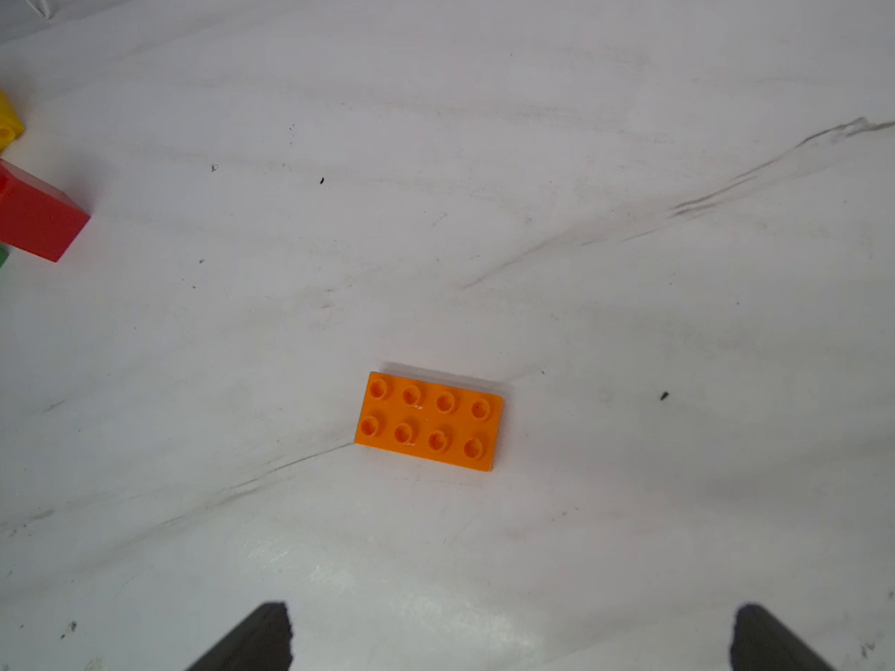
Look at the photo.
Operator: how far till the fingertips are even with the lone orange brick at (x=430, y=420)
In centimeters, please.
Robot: ~11.9 centimeters
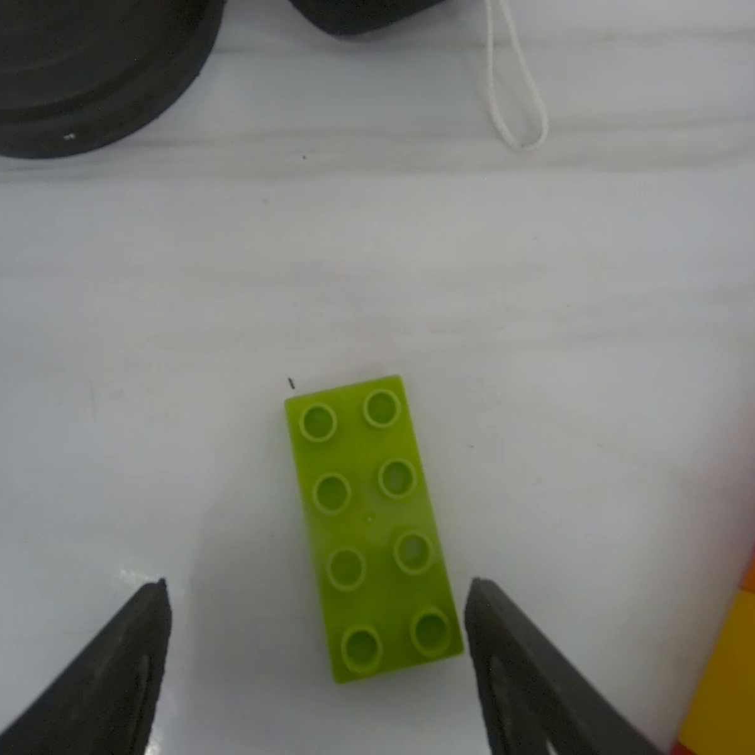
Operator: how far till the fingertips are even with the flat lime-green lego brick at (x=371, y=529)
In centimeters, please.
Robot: ~1.3 centimeters
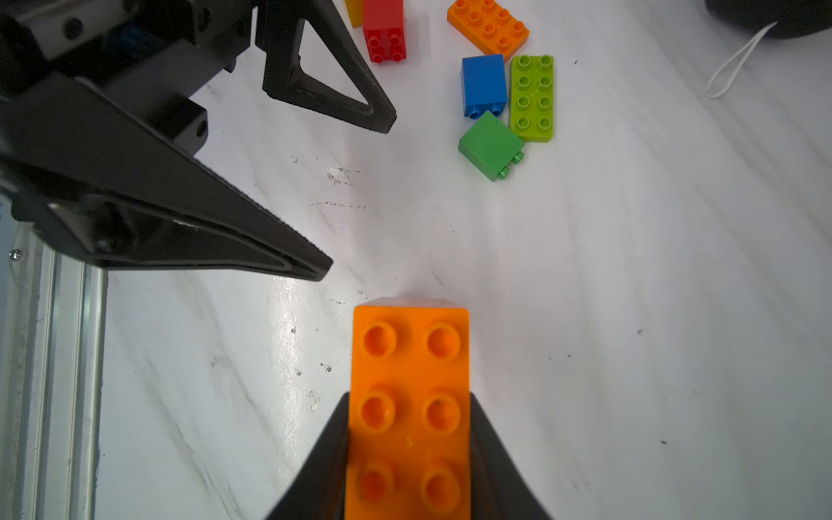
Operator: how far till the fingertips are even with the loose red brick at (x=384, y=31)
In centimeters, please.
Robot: ~20.4 centimeters
